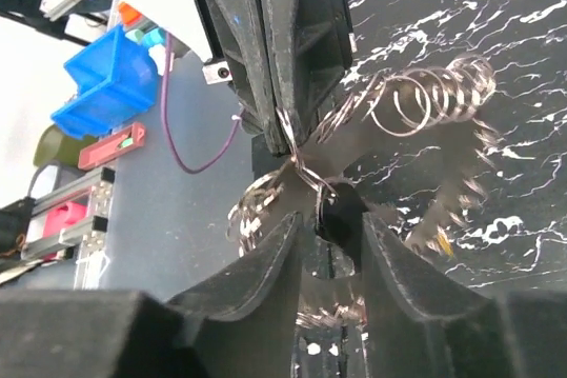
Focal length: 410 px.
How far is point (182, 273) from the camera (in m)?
0.665
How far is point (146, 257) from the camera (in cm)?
72.6
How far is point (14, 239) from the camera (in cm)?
91.9
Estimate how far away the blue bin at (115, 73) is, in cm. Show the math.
True size ≈ 24.6 cm
Edges: (53, 120), (149, 56)
Size in pixels = √((149 − 53)² + (120 − 56)²) = 115 px
Depth = focal length × true size / size in pixels = 410 × 24.6 / 115 = 87.7 cm
